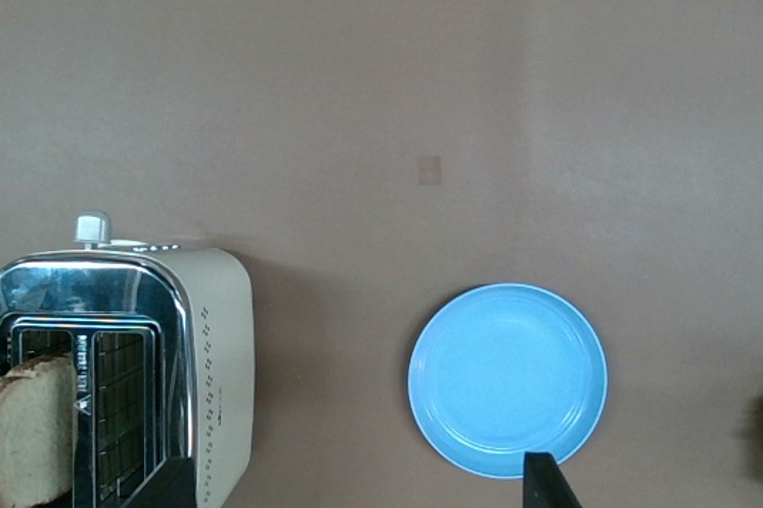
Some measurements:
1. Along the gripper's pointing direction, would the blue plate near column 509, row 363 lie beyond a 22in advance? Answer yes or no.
No.
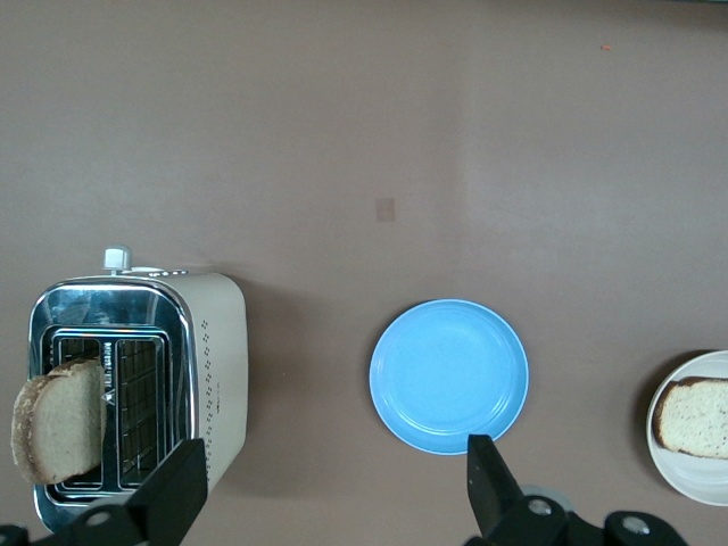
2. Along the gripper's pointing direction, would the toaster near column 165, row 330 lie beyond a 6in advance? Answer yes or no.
Yes.
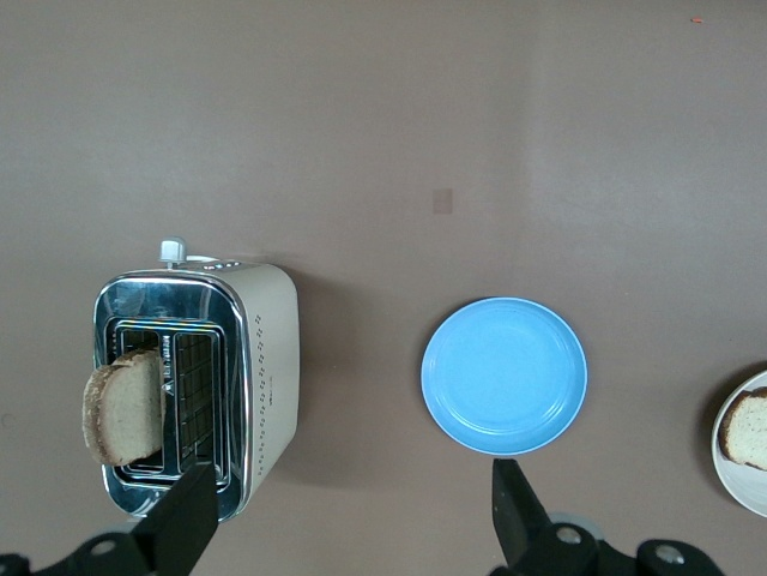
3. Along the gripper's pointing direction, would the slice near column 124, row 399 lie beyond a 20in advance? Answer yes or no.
No.
